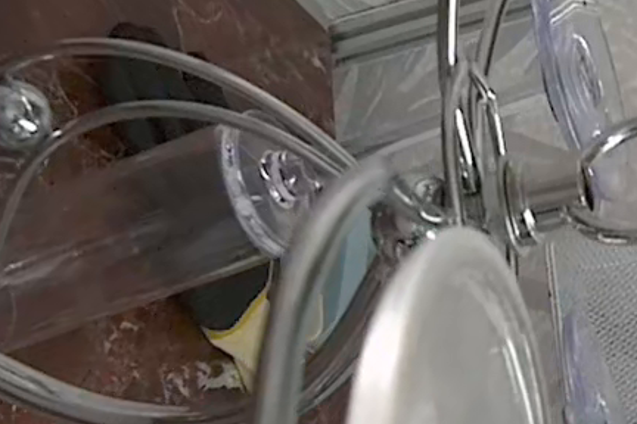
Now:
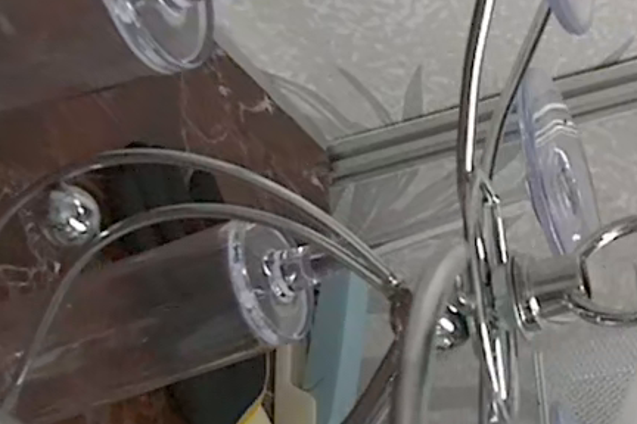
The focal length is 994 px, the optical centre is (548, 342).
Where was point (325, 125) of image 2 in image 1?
[325, 3]
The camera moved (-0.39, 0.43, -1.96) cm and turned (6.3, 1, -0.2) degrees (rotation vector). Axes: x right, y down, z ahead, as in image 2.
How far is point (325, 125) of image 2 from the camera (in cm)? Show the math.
In image 1: (325, 3)
Lens distortion: small, but non-square pixels can throw off triangulation
Depth ≈ 97.8 cm
